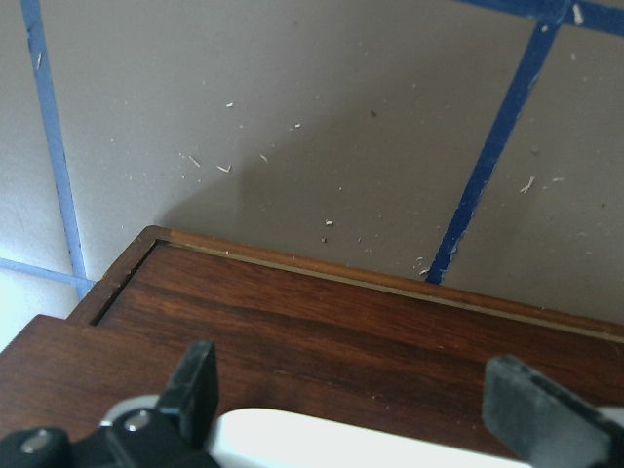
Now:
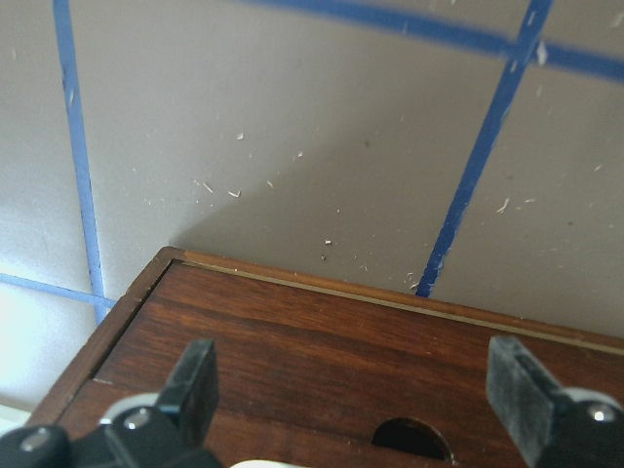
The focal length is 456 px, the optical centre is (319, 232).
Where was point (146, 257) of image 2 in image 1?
[130, 237]
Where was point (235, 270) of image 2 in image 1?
[226, 253]
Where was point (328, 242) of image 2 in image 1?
[329, 223]
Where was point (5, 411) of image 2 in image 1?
out of view
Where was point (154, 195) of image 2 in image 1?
[136, 169]
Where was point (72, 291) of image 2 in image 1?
[52, 271]
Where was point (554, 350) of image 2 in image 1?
[575, 343]
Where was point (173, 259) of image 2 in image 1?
[157, 240]
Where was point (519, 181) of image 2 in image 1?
[547, 157]
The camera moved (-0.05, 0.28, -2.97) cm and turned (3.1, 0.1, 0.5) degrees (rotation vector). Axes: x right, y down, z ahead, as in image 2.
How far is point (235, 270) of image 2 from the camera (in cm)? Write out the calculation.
In image 1: (226, 253)
Lens distortion: small
With the camera's turn undone = (226, 253) rotated by (-3.1, -0.1, -0.5) degrees = (225, 279)
Parallax in x = 225 - 235 = -10 px
Pixels from centre = 225 - 319 = -94 px
Depth = (focal length × move right - pixels from centre × move ahead) / parallax = (456 × (-0.05) - (-94) × (-2.97)) / (-10) = (-22.8 - 279.18) / (-10) = -301.98 / (-10) = 30.2 cm
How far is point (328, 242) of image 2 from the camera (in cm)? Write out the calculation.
In image 1: (329, 223)
Lens distortion: small
With the camera's turn undone = (329, 223) rotated by (-3.1, -0.1, -0.5) degrees = (328, 248)
Parallax in y = 248 - 242 = 6 px, too small to triangulate
Depth ≈ 29.9 cm
